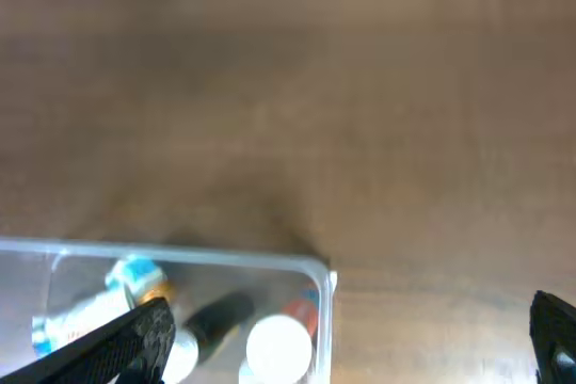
the container @ x=53, y=270 lateral position vs fingertips - Left 29 centimeters
end effector advance needed to reach the container @ x=53, y=270 - 21 centimeters
